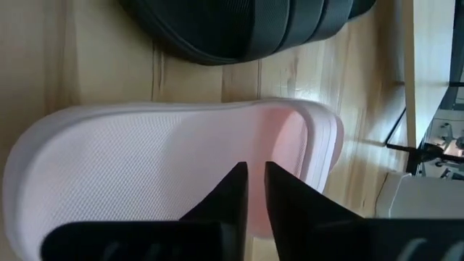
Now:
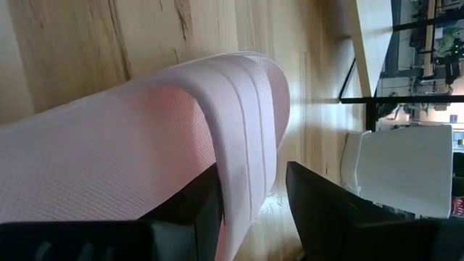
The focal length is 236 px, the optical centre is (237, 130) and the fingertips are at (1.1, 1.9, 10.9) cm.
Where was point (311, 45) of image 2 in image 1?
[368, 102]
